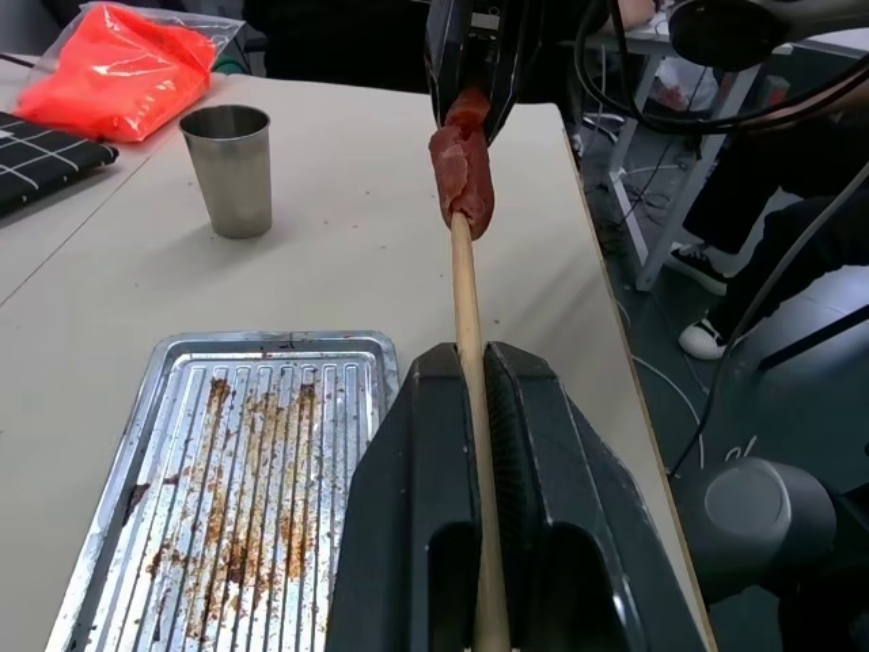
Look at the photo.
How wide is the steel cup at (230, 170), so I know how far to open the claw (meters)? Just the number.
0.05
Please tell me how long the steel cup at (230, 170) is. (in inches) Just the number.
4
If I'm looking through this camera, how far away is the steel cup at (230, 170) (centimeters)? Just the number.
38
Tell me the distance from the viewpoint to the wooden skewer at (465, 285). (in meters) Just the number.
0.11
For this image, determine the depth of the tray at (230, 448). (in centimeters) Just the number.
27
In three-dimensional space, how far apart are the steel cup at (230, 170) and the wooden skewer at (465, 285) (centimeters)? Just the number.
33
